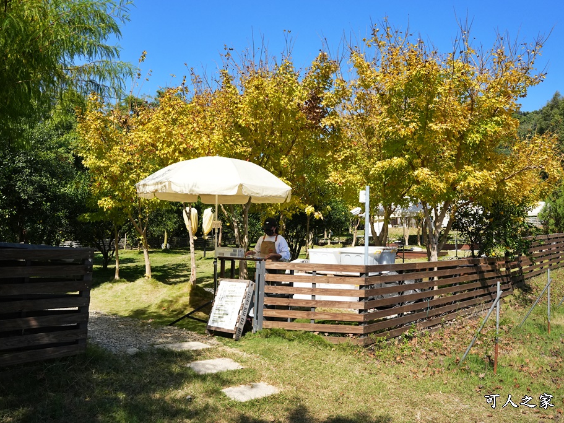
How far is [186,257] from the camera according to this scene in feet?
77.6

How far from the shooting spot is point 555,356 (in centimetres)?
733

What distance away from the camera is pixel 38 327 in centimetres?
432

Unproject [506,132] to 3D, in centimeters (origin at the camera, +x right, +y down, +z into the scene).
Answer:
(496, -174, 1039)

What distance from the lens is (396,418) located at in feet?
14.7

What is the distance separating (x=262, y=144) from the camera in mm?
10945

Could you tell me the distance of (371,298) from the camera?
7185mm

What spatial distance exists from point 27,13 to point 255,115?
6579 millimetres

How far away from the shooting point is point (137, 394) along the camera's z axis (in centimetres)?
426

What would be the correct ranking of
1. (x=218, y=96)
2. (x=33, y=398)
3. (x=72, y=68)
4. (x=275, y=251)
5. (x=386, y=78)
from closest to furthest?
1. (x=33, y=398)
2. (x=72, y=68)
3. (x=275, y=251)
4. (x=386, y=78)
5. (x=218, y=96)

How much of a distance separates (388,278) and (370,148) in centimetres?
506

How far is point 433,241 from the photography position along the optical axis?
11045 mm

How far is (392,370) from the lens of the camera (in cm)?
598

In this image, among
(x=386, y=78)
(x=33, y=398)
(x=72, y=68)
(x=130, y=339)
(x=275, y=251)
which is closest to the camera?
(x=33, y=398)

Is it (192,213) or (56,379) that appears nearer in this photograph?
(56,379)

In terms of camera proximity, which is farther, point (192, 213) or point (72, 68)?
point (192, 213)

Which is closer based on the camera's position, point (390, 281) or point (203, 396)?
point (203, 396)

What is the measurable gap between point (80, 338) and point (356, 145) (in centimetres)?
850

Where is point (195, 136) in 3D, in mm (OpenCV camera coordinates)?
(-2092, -1820, 11233)

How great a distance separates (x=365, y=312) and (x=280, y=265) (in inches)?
55.3

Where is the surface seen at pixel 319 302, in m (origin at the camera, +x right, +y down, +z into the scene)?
(0.53, 1.30, 6.63)

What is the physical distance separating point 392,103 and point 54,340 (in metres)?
8.31

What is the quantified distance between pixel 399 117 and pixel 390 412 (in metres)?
6.99
